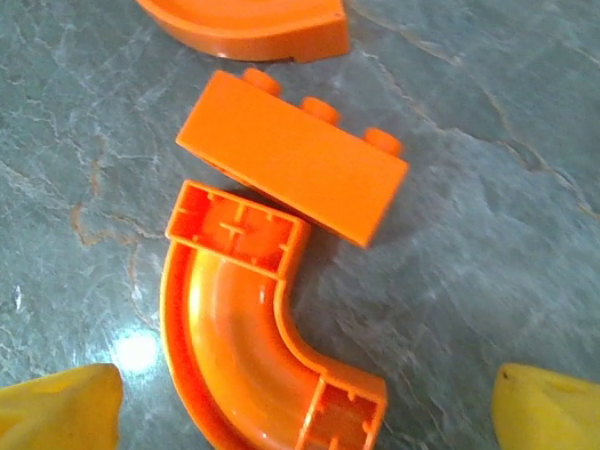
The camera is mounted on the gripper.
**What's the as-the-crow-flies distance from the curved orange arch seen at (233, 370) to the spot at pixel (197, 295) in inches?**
~0.8 inches

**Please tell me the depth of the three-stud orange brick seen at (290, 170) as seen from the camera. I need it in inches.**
~3.7 inches

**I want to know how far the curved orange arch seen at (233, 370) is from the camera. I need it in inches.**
~4.3 inches

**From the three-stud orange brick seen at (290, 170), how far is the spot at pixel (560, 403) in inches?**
~2.5 inches

